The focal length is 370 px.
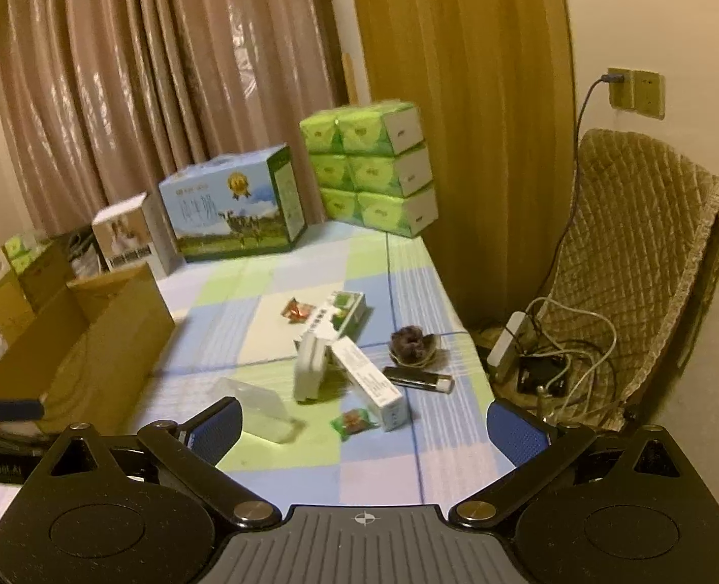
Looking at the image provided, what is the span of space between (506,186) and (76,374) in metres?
0.935

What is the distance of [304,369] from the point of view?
0.396 meters

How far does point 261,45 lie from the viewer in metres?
1.311

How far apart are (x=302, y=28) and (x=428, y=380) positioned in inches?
59.89

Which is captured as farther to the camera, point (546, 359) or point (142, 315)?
point (546, 359)

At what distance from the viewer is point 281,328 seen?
0.560 metres

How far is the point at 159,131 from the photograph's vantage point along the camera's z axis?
141.1 cm

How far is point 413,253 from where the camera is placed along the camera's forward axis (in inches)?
26.93

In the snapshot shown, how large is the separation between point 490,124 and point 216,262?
69.9 centimetres

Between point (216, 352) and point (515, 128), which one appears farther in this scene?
point (515, 128)

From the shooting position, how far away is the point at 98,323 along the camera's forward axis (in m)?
0.409

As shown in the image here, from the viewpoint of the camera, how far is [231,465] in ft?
1.181

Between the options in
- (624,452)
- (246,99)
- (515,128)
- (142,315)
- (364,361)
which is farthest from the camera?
(246,99)

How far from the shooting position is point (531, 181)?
0.864m

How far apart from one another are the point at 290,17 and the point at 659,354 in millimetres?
1695

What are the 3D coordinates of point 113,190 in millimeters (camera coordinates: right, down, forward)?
(-1193, -507, 1520)

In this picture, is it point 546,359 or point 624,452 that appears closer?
point 624,452

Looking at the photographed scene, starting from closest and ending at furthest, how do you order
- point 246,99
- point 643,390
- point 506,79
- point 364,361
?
point 364,361 → point 643,390 → point 506,79 → point 246,99

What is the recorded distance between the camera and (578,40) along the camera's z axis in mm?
642

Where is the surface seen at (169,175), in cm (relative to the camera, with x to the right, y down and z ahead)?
(-85.4, -53.5, 150.9)

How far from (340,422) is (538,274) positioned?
839 mm

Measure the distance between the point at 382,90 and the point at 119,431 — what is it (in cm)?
78.4

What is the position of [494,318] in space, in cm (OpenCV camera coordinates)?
(38.7, 7.3, 104.2)
